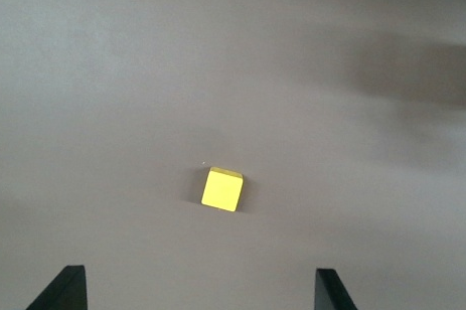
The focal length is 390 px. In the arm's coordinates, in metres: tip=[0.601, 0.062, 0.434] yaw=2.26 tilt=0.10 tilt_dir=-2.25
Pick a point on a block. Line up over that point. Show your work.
Block: at (222, 190)
Going straight down, the gripper lands at: (225, 170)
Offset right in the picture ~ -0.003 m
Offset up in the picture ~ -0.024 m
Picture right, in the arm's axes = (cos(yaw), sin(yaw)) = (cos(2.26), sin(2.26)) = (-0.636, 0.772)
Picture up, in the arm's axes = (-sin(yaw), cos(yaw)) = (-0.772, -0.636)
Move = offset right * picture right + offset up * picture up = -0.003 * (-0.636, 0.772) + (-0.024) * (-0.772, -0.636) = (0.020, 0.013) m
Goal = tip + move = (0.601, 0.062) + (0.020, 0.013) = (0.621, 0.075) m
Distance to move = sqrt(0.020**2 + 0.013**2) = 0.024 m
Lined up to begin with (within 0.02 m)? 0.024 >= 0.02, so no
